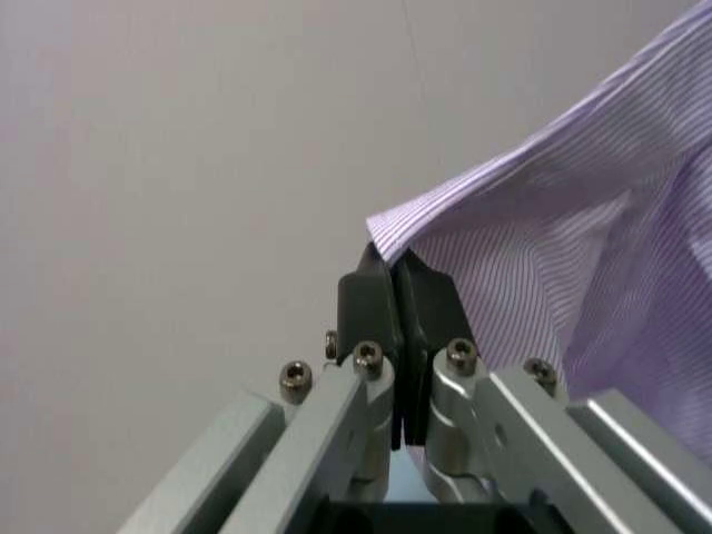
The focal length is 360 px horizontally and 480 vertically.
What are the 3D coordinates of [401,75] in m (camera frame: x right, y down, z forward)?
(0.080, -0.229, 0.579)

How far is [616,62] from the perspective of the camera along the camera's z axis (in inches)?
22.76

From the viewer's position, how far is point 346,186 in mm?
610

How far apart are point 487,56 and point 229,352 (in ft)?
1.890

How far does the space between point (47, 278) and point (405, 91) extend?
65.4 cm

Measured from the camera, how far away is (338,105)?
0.585 meters

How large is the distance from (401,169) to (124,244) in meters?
0.479

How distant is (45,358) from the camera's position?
655mm

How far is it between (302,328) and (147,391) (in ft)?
0.990

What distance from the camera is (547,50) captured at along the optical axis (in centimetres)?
57.5

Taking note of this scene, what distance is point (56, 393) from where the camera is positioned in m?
0.668

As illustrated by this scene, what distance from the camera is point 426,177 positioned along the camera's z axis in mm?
608

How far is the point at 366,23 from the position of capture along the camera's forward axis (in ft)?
1.849

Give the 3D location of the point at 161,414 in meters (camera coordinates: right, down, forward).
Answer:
(-0.354, 0.207, 0.680)

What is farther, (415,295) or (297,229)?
(297,229)

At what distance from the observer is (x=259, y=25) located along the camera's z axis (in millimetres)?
561

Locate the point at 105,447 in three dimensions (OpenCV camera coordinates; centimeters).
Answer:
(-46.7, 25.8, 68.9)

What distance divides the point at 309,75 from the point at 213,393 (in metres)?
0.456

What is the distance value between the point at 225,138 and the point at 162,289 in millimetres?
229

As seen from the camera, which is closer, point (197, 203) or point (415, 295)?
point (415, 295)
